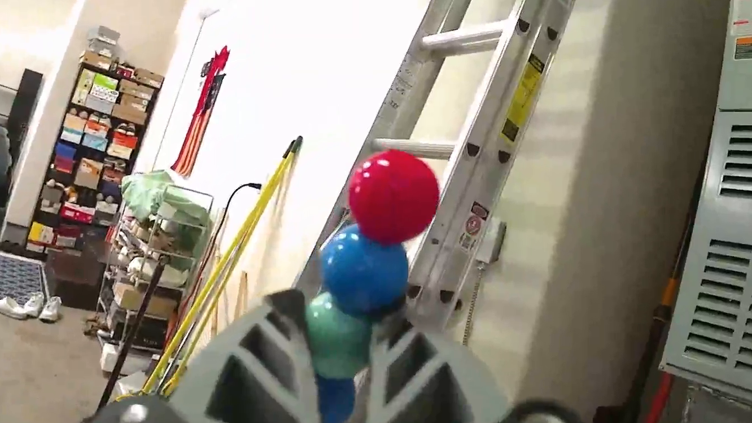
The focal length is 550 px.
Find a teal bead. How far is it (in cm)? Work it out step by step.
Pixel: (337, 334)
Edge pixels: (338, 308), (338, 378)
Size in the image = 378 - 308 = 70 px
Actual size ≈ 1.3 cm
Distance from the camera = focal length * actual size / size in the image = 550 * 1.3 / 70 = 10.2 cm
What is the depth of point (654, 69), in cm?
137.3
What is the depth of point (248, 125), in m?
2.987
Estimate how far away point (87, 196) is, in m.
5.043
